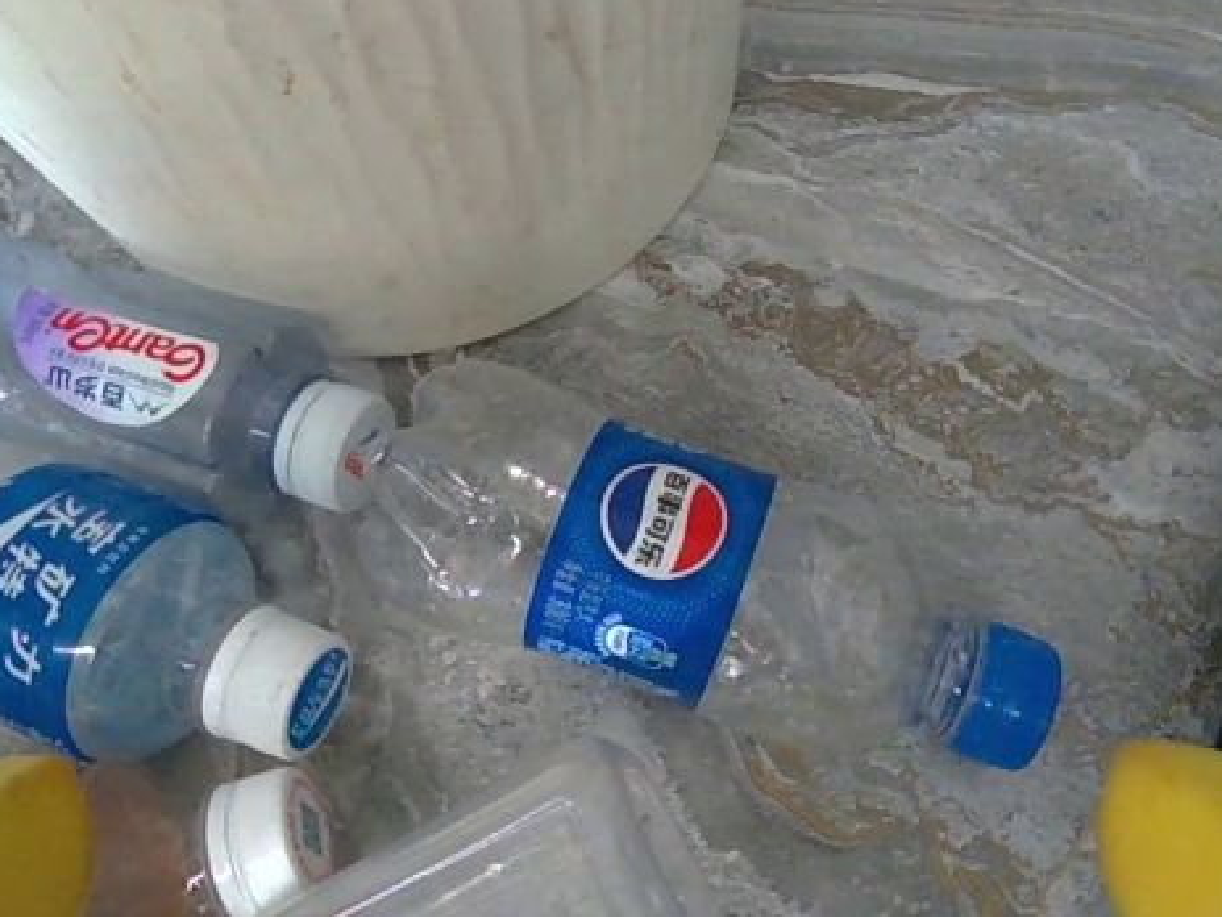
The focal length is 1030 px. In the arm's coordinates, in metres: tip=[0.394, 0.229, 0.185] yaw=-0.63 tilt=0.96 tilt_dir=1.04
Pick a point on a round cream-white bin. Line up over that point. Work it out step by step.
Round cream-white bin: pixel (346, 17)
Where the gripper would land: (682, 892)
Offset right in the picture ≈ -0.044 m
Offset up in the picture ≈ 0.137 m
Picture right, in the arm's axes = (cos(yaw), sin(yaw)) = (cos(-0.63), sin(-0.63)) = (0.808, -0.589)
Picture up, in the arm's axes = (-sin(yaw), cos(yaw)) = (0.589, 0.808)
Move = offset right × picture right + offset up × picture up = -0.044 × (0.808, -0.589) + 0.137 × (0.589, 0.808) = (0.045, 0.137) m
Target = tip + move = (0.394, 0.229) + (0.045, 0.137) = (0.439, 0.366) m
Length of the move = √(0.045² + 0.137²) = 0.144 m
Lined up before the move (within 0.02 m)? 0.144 ≥ 0.02, so no
